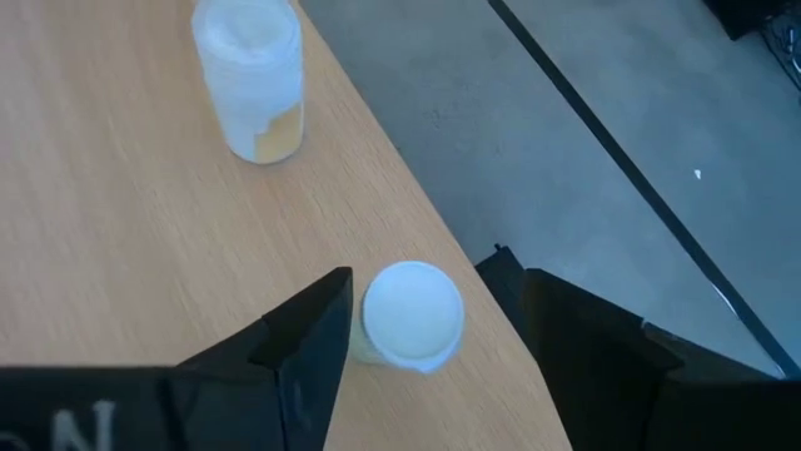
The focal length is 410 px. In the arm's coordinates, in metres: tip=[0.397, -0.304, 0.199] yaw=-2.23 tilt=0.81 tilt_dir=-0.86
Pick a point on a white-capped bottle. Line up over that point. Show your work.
White-capped bottle: pixel (411, 313)
Going straight down, the gripper lands at: (441, 292)
Error right in the picture ~ -0.009 m
Error up in the picture ~ -0.007 m
Picture right, in the arm's axes = (cos(yaw), sin(yaw)) = (cos(-2.23), sin(-2.23)) = (-0.612, -0.790)
Picture up, in the arm's axes = (-sin(yaw), cos(yaw)) = (0.790, -0.612)
Move = error right * picture right + error up * picture up = -0.009 * (-0.612, -0.790) + (-0.007) * (0.790, -0.612) = (0.000, 0.011) m
Target = tip + move = (0.397, -0.304) + (0.000, 0.011) = (0.397, -0.293) m
Distance to move = sqrt(0.000**2 + 0.011**2) = 0.011 m
Lined up already (within 0.02 m)? 0.011 < 0.02, so yes
